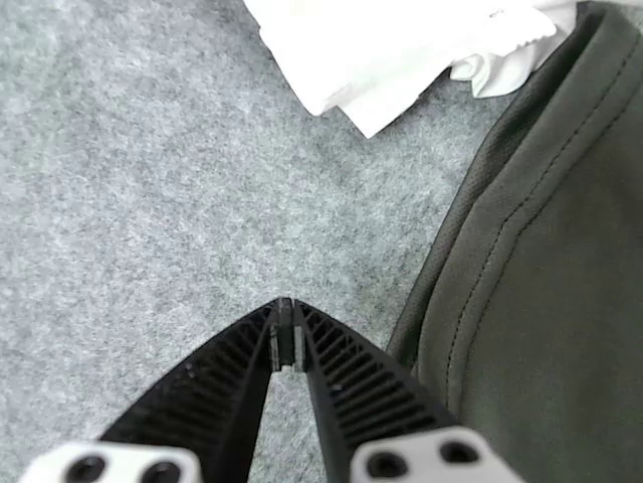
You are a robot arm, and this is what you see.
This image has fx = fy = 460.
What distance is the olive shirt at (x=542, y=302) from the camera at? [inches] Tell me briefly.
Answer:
The distance between the lens and the olive shirt at (x=542, y=302) is 6.0 in.
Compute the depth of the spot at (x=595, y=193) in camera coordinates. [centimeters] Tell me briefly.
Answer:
The depth of the spot at (x=595, y=193) is 14.6 cm.
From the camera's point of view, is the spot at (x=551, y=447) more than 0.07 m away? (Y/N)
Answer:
Y
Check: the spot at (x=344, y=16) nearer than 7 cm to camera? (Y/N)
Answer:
N
